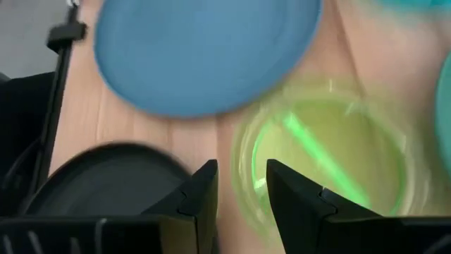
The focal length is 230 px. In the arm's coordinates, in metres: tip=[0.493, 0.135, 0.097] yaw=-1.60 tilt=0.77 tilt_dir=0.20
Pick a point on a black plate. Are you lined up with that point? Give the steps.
Black plate: at (106, 183)
Going straight down, the gripper lands at: (260, 190)
Offset right in the image ≈ -0.147 m
Offset up in the image ≈ 0.008 m
Image right, in the arm's axes = (cos(yaw), sin(yaw)) = (cos(-1.60), sin(-1.60)) = (-0.029, -1.000)
Image up, in the arm's axes = (-sin(yaw), cos(yaw)) = (1.000, -0.029)
Move = offset right · image right + offset up · image up = -0.147 · (-0.029, -1.000) + 0.008 · (1.000, -0.029) = (0.012, 0.147) m
Target = tip + move = (0.493, 0.135) + (0.012, 0.147) = (0.505, 0.282) m
Distance to move = √(0.012² + 0.147²) = 0.147 m
Lined up (within 0.02 m)? 0.147 ≥ 0.02, so no
